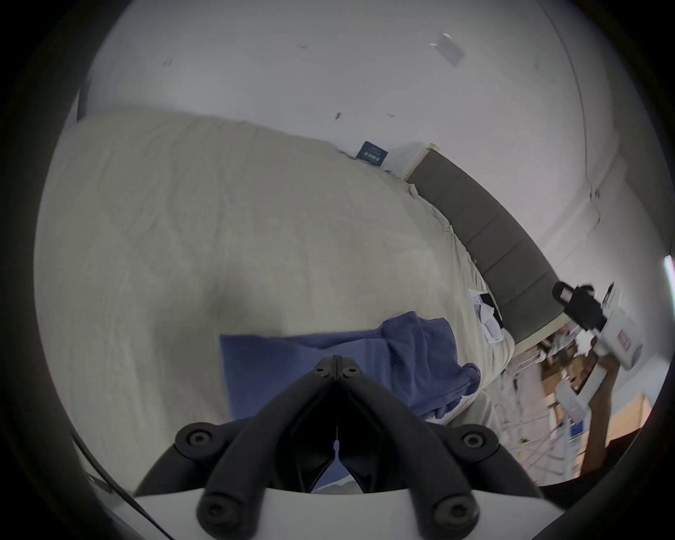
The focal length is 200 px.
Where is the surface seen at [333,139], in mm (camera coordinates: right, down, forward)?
(-28, -744, 969)

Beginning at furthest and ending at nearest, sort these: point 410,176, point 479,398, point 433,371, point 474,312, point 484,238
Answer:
point 410,176, point 484,238, point 474,312, point 479,398, point 433,371

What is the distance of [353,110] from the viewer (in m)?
0.851

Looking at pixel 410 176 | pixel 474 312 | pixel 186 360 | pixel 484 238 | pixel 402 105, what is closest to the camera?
pixel 186 360

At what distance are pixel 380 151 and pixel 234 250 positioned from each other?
3.816ft

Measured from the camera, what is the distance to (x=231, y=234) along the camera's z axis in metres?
0.281

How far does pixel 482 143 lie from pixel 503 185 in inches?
27.80

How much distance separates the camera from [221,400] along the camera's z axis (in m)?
0.151

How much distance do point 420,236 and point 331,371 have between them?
0.639 m

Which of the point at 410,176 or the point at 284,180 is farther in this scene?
the point at 410,176

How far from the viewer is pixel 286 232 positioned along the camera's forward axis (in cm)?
34.7

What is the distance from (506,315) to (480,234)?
1.212ft

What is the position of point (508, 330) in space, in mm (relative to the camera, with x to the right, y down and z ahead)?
(664, 235, 567)

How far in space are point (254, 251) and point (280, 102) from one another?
934 millimetres

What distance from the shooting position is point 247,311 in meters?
0.227

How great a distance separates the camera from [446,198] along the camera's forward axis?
905 mm

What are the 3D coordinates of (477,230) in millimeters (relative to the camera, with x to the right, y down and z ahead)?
(626, -180, 746)

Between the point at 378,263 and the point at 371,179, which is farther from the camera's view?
the point at 371,179

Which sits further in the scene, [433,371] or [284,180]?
[284,180]

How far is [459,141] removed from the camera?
3.533 ft

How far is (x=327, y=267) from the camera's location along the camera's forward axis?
13.60 inches

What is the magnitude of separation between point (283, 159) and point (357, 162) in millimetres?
503

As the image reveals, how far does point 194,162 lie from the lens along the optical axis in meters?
0.333
